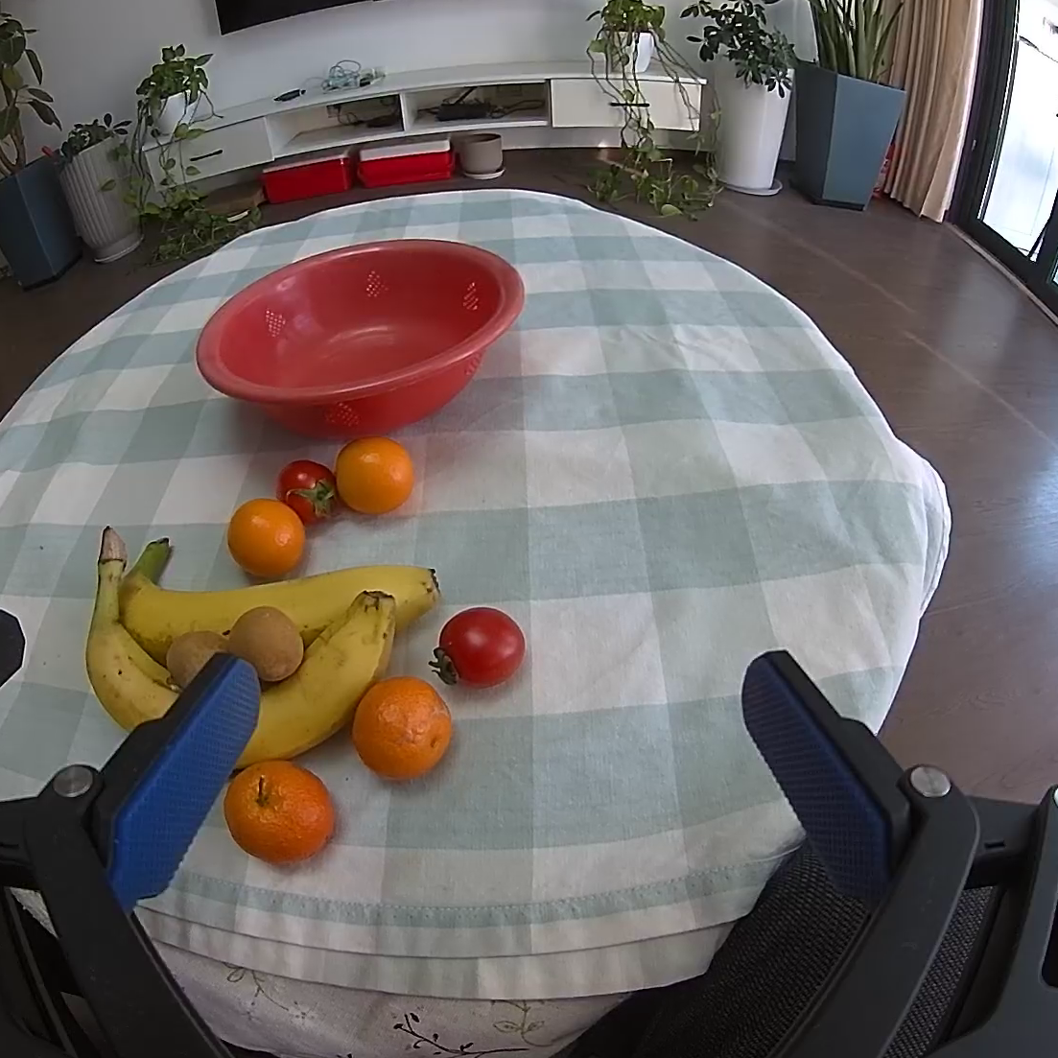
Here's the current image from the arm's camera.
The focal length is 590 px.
Query: In a NumPy image array indexed as img[row, col] with row 0 at the top, is the row index of the orange at (x=281, y=816) smaller than that of the kiwi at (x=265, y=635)?
Result: No.
Query: Moving sideways, through which edge could the orange at (x=281, y=816) leave the frame only after the longer trip: left or right?
Result: Right.
Query: Suppose the orange at (x=281, y=816) and the red tomato at (x=478, y=644) swapped spots. In the image, which side of the red tomato at (x=478, y=644) would the orange at (x=281, y=816) then be on: right or left?
Result: Right.
Query: For someone facing the lens head-on, which arm, right or left, would have to reach across their body to touch the kiwi?
Result: Left.
Query: Which side should I shove the kiwi from, right or left, so it slides out of the frame across the more distant side edge?
Result: Left.
